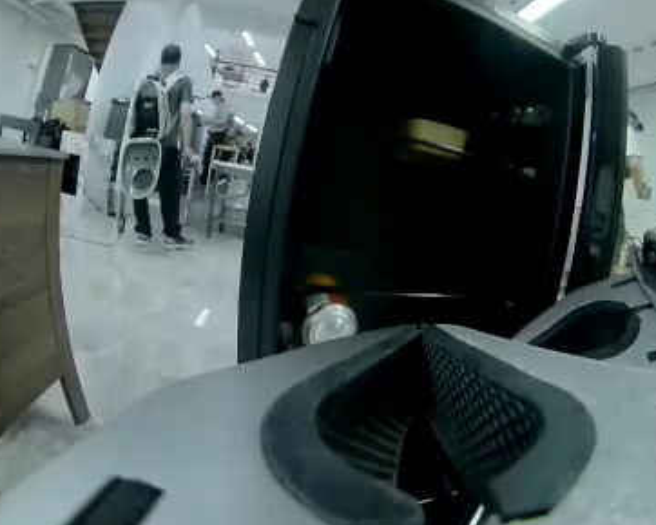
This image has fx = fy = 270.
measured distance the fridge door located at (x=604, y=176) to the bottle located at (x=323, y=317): 38 cm
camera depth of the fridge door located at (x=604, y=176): 21 cm
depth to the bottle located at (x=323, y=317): 32 cm
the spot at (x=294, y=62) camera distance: 21 cm
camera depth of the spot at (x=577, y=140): 23 cm
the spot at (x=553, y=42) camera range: 20 cm
